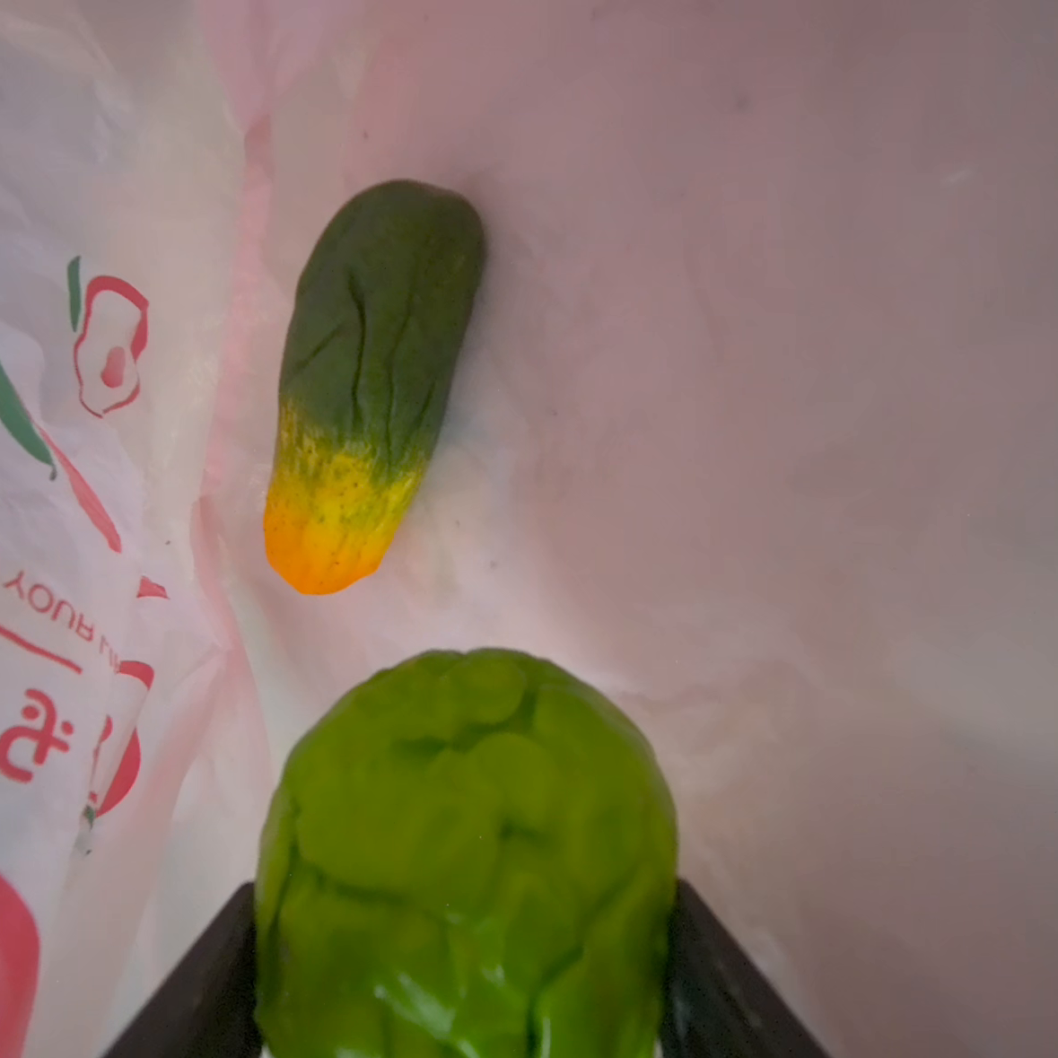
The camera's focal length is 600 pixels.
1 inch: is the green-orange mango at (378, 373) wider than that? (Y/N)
Y.
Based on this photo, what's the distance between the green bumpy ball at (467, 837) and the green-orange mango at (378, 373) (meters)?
0.124 meters.
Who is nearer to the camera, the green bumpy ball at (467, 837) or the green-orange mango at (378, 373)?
The green bumpy ball.
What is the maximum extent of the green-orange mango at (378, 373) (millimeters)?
124 millimeters.
